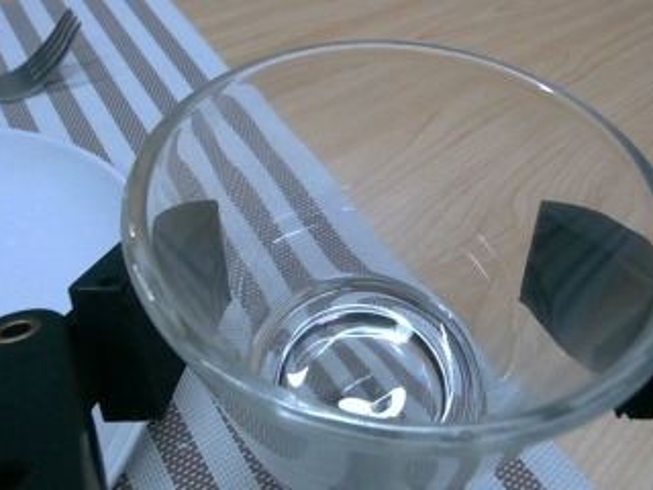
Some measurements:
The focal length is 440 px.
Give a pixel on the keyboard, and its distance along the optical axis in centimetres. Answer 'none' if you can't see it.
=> none
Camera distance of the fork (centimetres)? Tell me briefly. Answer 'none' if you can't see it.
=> Maybe 25.2 centimeters.
